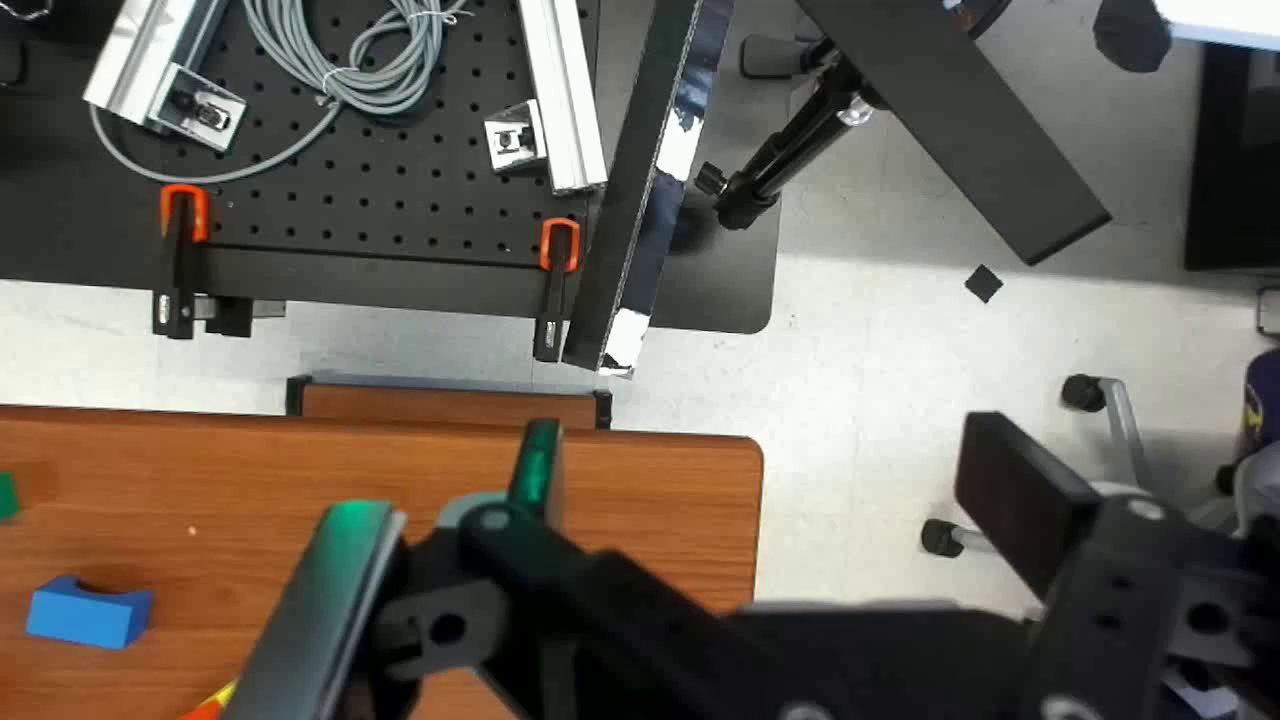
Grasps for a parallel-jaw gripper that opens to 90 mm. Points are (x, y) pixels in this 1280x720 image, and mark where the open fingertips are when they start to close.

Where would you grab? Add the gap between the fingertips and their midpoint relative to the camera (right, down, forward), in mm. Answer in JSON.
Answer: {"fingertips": [[156, 260], [209, 265]], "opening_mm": 35, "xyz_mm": [-327, -71, 525]}

